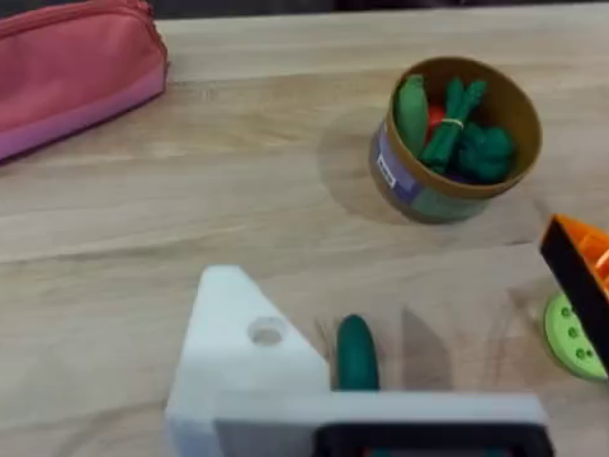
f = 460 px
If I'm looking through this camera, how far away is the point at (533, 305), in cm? 46.0
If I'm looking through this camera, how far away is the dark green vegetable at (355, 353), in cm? 39.4
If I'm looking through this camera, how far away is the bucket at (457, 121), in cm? 46.0
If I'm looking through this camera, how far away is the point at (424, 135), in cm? 46.9
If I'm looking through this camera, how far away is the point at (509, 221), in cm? 50.6
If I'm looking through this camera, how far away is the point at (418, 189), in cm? 45.5
